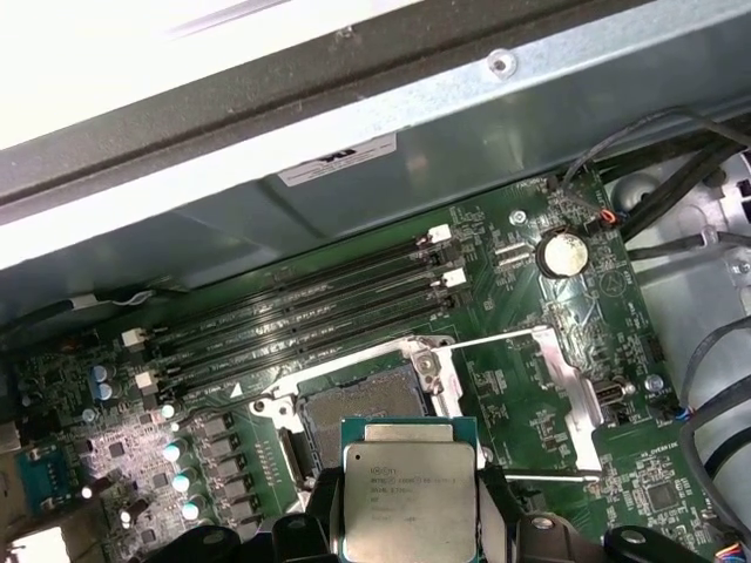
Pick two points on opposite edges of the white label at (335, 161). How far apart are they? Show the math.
Real size ≈ 3.0 cm
Edges: (282, 180), (395, 141)
Size in pixels = √((395 - 282)² + (180 - 141)²) = 120 px
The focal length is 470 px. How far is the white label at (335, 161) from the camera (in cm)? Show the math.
Distance = focal length × real size / size in pixels = 470 × 3.0 / 120 = 11.8 cm
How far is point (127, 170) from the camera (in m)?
0.076
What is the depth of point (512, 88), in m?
0.075
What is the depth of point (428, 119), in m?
0.075
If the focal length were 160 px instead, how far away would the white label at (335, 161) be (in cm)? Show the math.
Distance = focal length × real size / size in pixels = 160 × 3.0 / 120 = 4.0 cm
